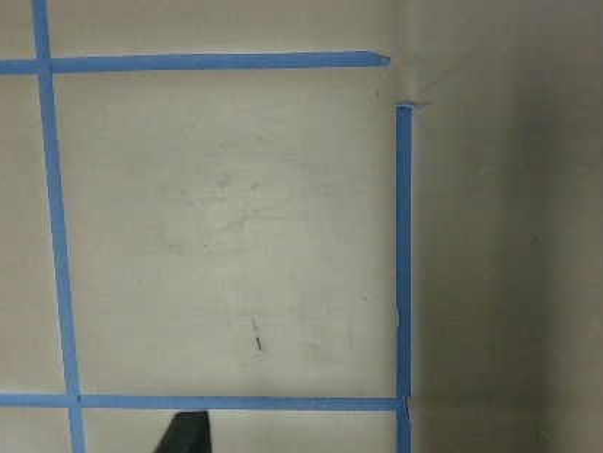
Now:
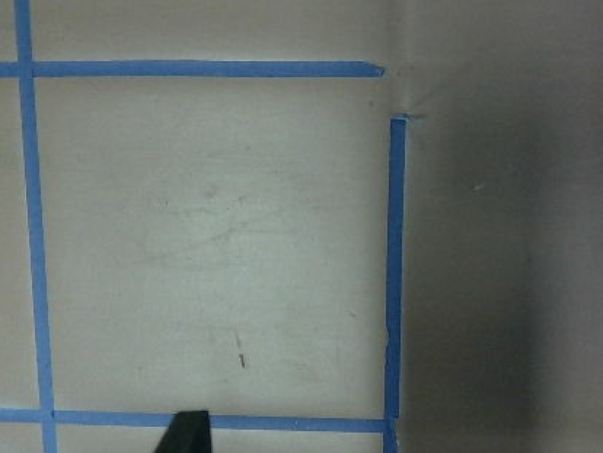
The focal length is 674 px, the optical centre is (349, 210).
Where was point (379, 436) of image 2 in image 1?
[393, 414]
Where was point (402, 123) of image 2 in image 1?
[408, 110]
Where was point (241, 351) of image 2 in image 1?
[257, 335]
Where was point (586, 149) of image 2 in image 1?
[588, 132]
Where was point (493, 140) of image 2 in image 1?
[497, 125]
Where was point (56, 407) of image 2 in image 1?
[81, 391]
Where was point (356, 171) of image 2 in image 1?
[365, 158]
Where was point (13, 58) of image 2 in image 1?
[32, 56]
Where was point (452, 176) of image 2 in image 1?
[458, 162]
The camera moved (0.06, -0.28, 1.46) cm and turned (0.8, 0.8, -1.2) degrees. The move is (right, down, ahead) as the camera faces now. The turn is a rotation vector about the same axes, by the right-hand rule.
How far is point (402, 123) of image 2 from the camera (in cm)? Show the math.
Same point in image 1: (408, 110)
Lens distortion: small
With the camera's turn undone = (408, 110) rotated by (-0.8, -0.8, 1.2) degrees = (400, 121)
Disparity in x = 400 − 402 = -2 px, too small to triangulate
Depth ≈ 43.3 cm
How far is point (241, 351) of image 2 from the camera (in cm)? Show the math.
Same point in image 1: (257, 335)
Lens distortion: small
With the camera's turn undone = (257, 335) rotated by (-0.8, -0.8, 1.2) degrees = (244, 343)
Disparity in y = 343 − 351 = -8 px, too small to triangulate
Depth ≈ 46.3 cm
